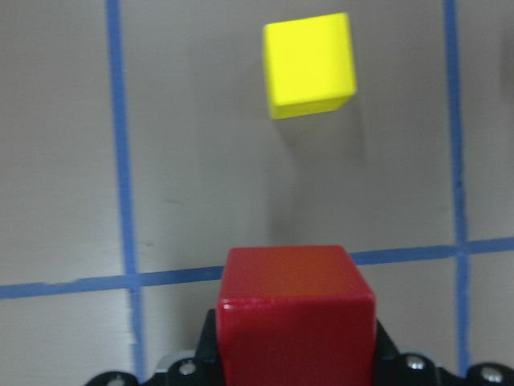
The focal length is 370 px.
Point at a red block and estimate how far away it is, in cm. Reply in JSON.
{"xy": [297, 322], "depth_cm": 11.7}
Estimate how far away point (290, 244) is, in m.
0.274
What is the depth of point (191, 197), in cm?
27.3
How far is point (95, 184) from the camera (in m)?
0.272
